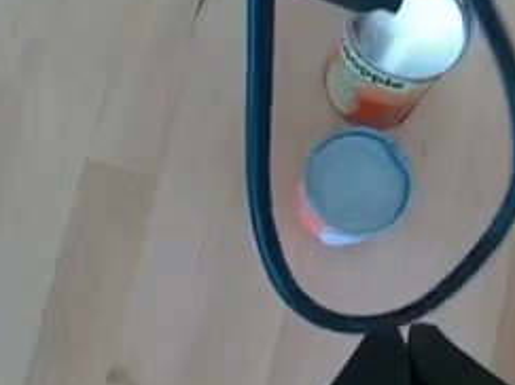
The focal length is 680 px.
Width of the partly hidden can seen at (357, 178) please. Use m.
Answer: Roughly 0.066m
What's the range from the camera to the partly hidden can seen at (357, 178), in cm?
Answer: Roughly 39.6cm
